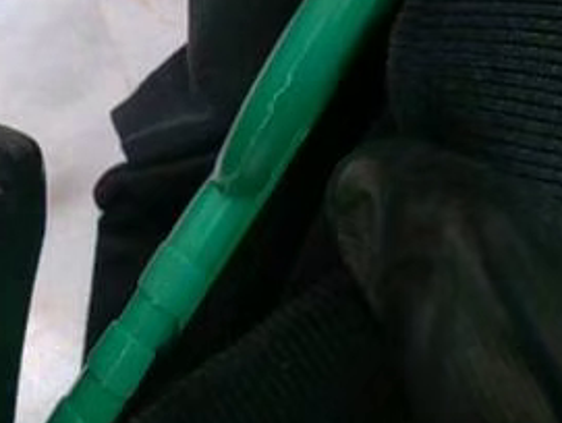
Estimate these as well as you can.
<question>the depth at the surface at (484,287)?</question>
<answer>72 mm</answer>
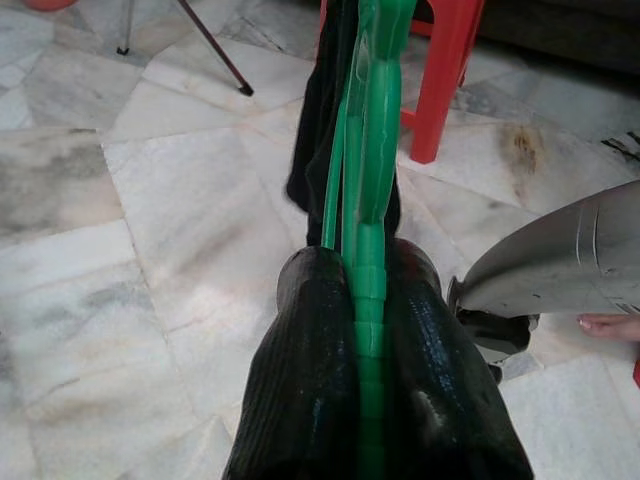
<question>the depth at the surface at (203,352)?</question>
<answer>781 mm</answer>
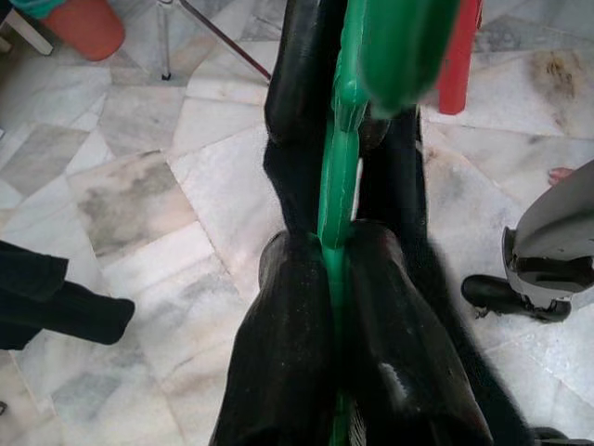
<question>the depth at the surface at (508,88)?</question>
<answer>929 mm</answer>
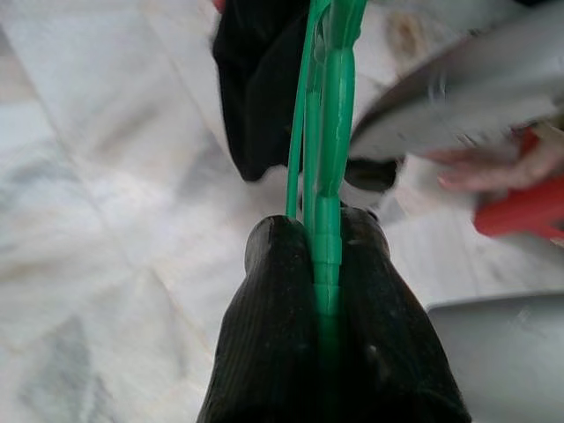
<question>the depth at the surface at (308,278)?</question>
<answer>66 mm</answer>
